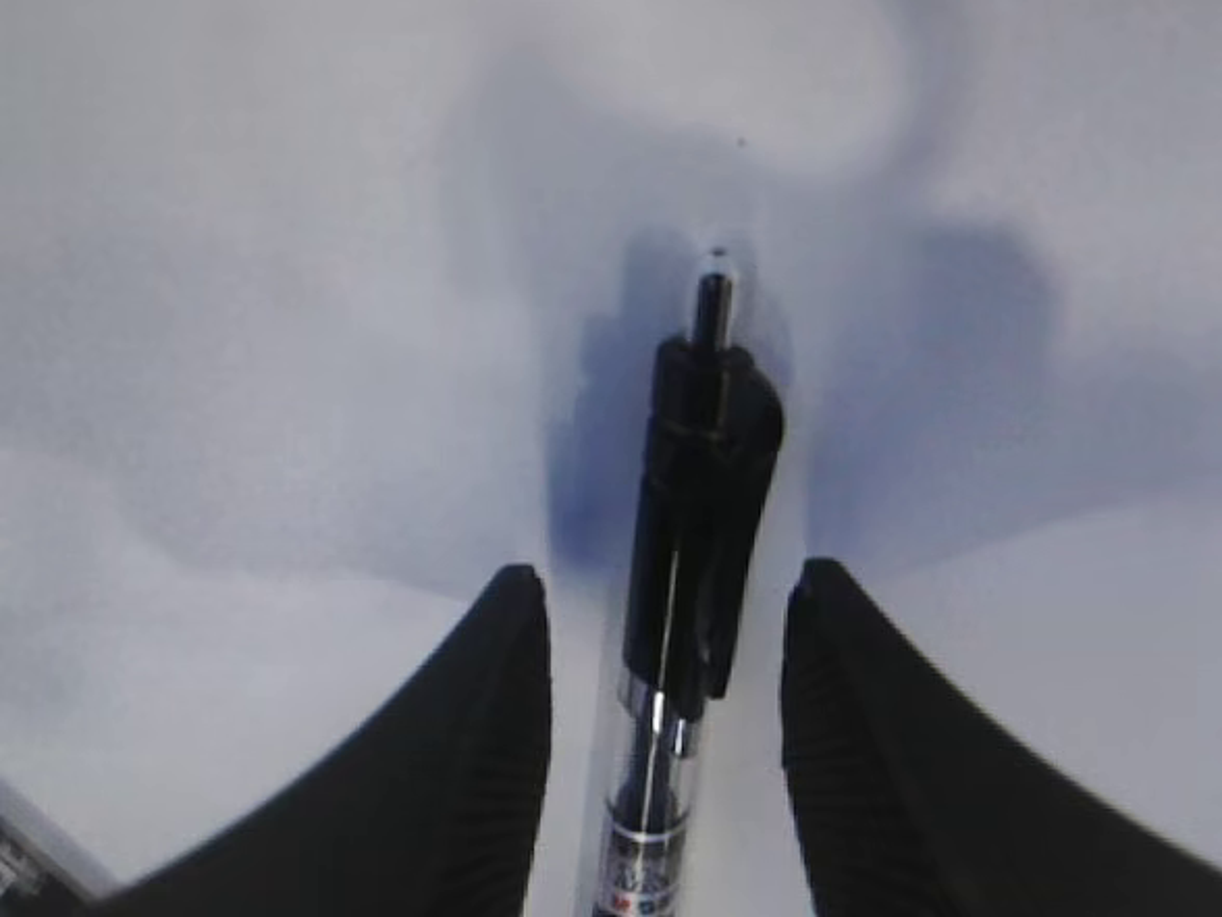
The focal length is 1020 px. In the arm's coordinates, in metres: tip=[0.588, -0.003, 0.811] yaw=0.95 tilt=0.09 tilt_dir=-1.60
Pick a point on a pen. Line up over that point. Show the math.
Pen: pixel (718, 418)
Going straight down, the gripper lands at: (659, 578)
Error right in the picture ≈ 0.006 m
Error up in the picture ≈ 0.020 m
Picture right, in the arm's axes = (cos(yaw), sin(yaw)) = (cos(0.95), sin(0.95)) = (0.582, 0.813)
Picture up, in the arm's axes = (-sin(yaw), cos(yaw)) = (-0.813, 0.582)
Move = error right · picture right + error up · picture up = 0.006 · (0.582, 0.813) + 0.020 · (-0.813, 0.582) = (-0.013, 0.017) m
Goal = tip + move = (0.588, -0.003) + (-0.013, 0.017) = (0.575, 0.014) m
Length of the move = √((-0.013)² + 0.017²) = 0.021 m
Lined up before moving (within 0.02 m)? 0.021 ≥ 0.02, so no
